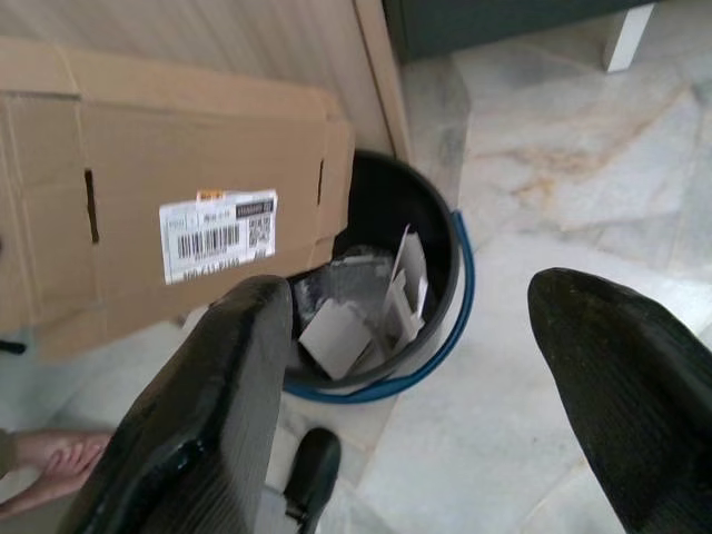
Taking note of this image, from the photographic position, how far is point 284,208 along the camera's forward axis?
0.391 meters

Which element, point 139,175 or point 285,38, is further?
point 285,38

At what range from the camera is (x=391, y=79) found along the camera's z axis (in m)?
0.520

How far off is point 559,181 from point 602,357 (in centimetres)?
77.3

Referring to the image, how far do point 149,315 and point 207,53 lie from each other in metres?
0.299

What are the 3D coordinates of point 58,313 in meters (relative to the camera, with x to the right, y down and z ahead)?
(-0.161, 0.029, 0.247)

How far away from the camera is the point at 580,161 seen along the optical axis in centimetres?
77.1

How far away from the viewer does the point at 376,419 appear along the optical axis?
69.2cm

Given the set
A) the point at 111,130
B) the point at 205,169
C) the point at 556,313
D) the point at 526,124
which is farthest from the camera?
the point at 526,124

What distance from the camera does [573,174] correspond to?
765mm

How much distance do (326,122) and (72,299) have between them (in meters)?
0.249

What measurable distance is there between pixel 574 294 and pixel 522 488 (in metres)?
0.652

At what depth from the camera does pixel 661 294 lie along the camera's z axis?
0.674 meters

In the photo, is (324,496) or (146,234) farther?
(324,496)

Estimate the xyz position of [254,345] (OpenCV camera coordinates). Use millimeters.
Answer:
(-16, 13, 71)

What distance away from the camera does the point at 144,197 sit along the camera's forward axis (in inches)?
10.75

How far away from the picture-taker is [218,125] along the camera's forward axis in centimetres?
30.6

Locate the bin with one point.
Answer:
(445, 333)
